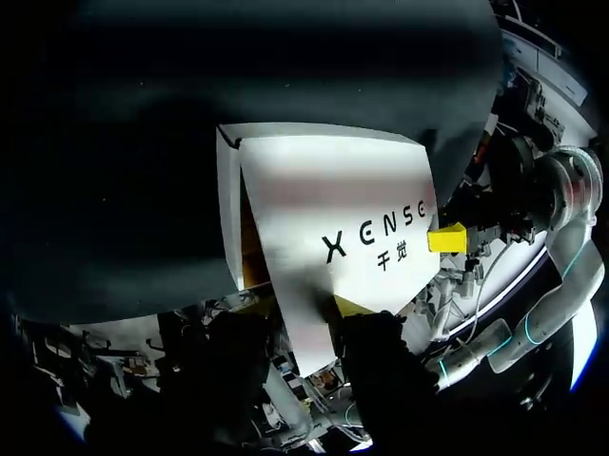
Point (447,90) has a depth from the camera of 19 cm.
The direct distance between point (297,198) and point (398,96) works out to 17 cm.
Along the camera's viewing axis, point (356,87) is 14 cm out.
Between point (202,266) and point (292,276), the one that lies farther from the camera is point (202,266).
